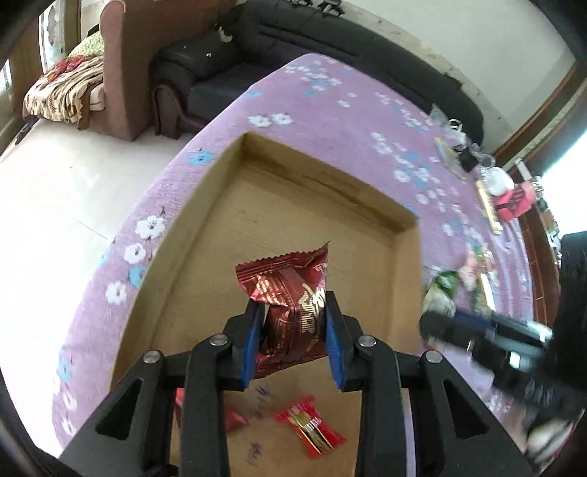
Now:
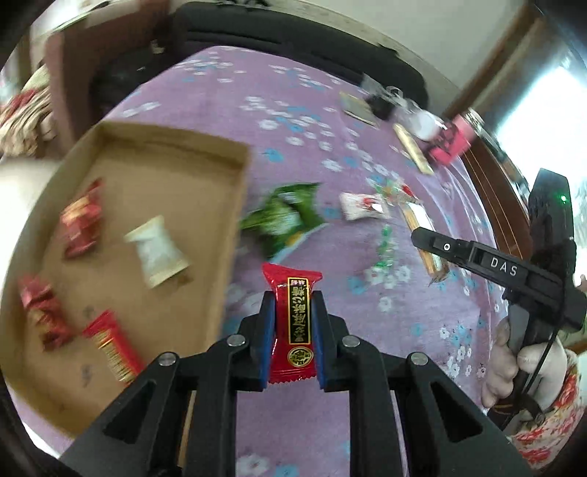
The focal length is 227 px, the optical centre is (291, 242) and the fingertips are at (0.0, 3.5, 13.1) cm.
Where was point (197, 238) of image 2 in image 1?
[363, 309]
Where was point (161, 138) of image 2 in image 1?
[323, 177]
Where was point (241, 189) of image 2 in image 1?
[404, 256]
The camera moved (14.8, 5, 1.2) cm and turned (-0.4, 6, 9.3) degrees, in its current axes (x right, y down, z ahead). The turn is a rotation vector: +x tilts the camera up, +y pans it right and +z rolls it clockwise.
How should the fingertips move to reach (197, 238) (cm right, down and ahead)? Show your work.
Same point in image 1: (363, 309)
Lens distortion: too large to triangulate
Depth by eye ≈ 19.1 cm
Right of the camera ≈ -8.5 cm
Down from the camera ≈ -0.3 cm
Offset = (right, down, depth) − fingertips = (-8.5, -0.3, 19.1) − (0.0, 3.5, 13.1) = (-8.5, -3.8, 6.0) cm
Would the fingertips close on that exact spot? no
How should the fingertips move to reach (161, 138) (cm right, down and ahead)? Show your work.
Same point in image 1: (323, 177)
Lens distortion: too large to triangulate
Depth by eye ≈ 20.1 cm
Right of the camera ≈ -14.4 cm
Down from the camera ≈ -11.5 cm
Offset = (right, down, depth) − fingertips = (-14.4, -11.5, 20.1) − (0.0, 3.5, 13.1) = (-14.4, -15.0, 7.0) cm
Would the fingertips close on that exact spot? no
